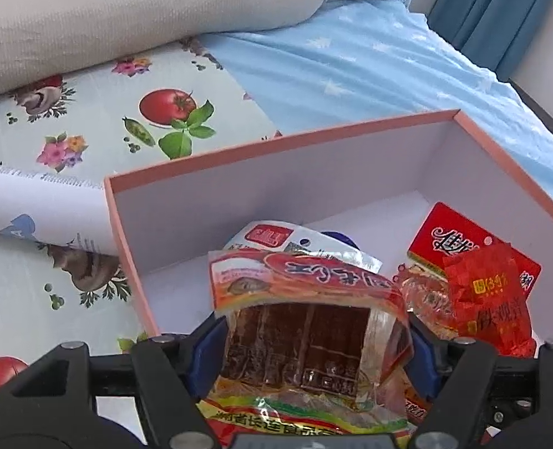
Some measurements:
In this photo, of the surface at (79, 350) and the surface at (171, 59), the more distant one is the surface at (171, 59).
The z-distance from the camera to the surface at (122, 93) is 18.2 inches.
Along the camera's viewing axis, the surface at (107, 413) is 9.8 inches out.
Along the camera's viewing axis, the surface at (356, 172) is 14.6 inches out.
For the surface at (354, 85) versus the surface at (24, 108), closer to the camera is the surface at (24, 108).
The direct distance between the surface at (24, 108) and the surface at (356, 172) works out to 15.5 inches.
